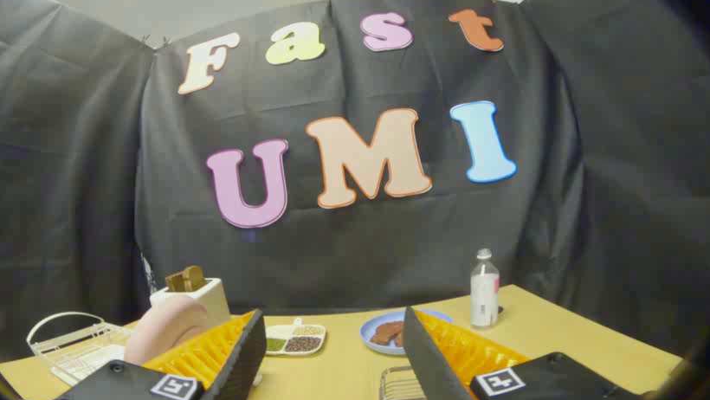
[request] Check whether point 405,233 lies at a greater depth than point 296,379.
[reply] yes
[request] Which of the two, point 167,360 or point 506,285, is further from the camera? Reply in plain English.
[reply] It's point 506,285.
[request] In this image, is point 129,241 over 0.51 m away from the camera?
[reply] yes
[request] how far away is point 430,261 from the camera in this shot
Answer in metres. Reply in plain English.
[reply] Roughly 0.844 m.
[request] Give the depth of point 421,248 relative to the camera. Answer in metres. Reply in plain English.
[reply] 0.853 m from the camera.
